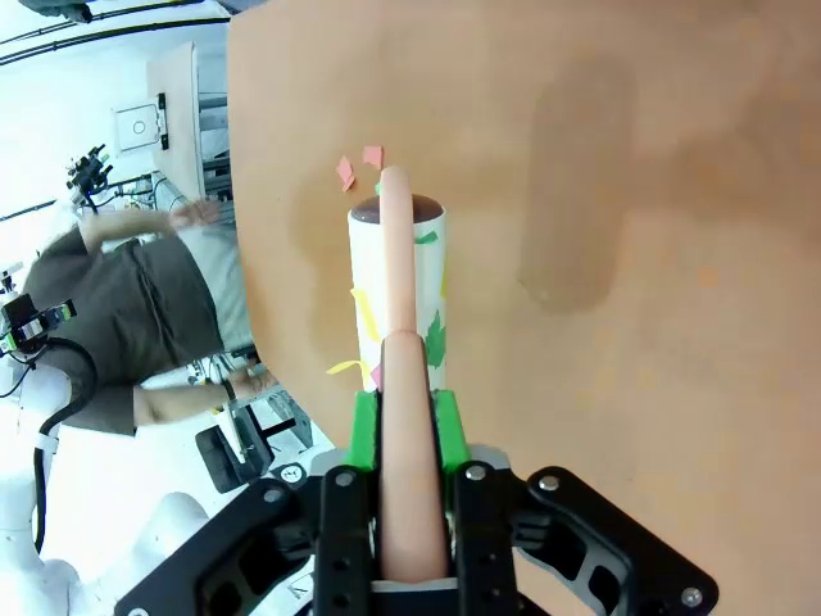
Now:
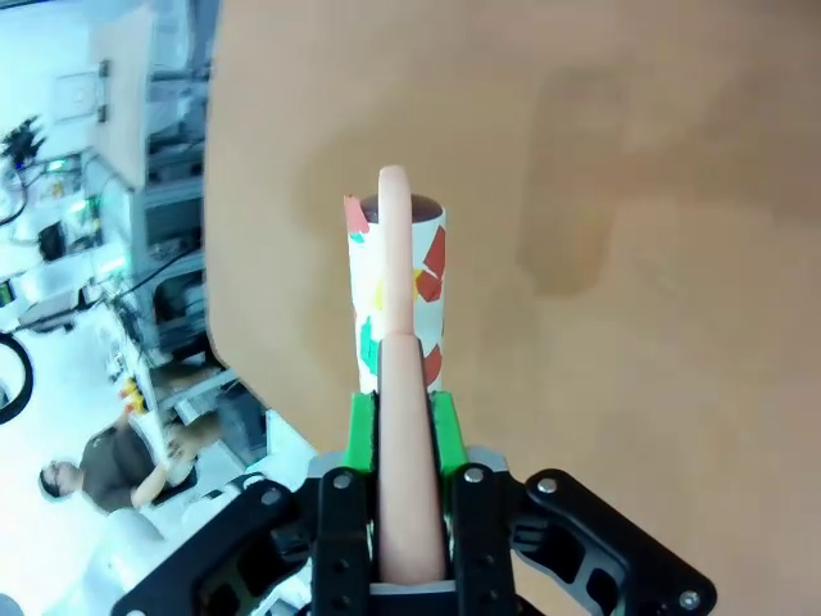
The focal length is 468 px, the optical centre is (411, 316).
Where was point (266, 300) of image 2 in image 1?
[285, 309]
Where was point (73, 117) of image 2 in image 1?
[137, 146]
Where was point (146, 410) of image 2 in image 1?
[222, 409]
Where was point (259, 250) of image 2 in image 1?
[276, 267]
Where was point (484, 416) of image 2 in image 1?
hidden
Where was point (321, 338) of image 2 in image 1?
[322, 340]
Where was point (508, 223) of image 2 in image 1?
hidden
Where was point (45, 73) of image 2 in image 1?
[109, 102]
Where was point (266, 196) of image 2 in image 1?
[276, 221]
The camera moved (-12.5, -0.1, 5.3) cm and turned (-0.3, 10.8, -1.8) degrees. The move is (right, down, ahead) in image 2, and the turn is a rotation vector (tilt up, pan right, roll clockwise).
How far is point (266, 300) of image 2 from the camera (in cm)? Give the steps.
Match in image 1: (285, 309)
Lens distortion: small
Without the rotation = (285, 309) rotated by (0.3, -10.8, 1.8) degrees = (184, 300)
Shift in x = 184 − 266 = -82 px
Pixels from centre = 184 − 411 = -227 px
Depth = (focal length × move right − pixels from centre × move ahead) / shift = (468 × (-12.5) − (-227) × 5.3) / (-82) = (-5850 − (-1203.1)) / (-82) = -4646.9 / (-82) = 56.7 cm
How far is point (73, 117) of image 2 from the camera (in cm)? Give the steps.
Match in image 1: (137, 146)
Lens distortion: too large to triangulate
Depth ≈ 142.6 cm
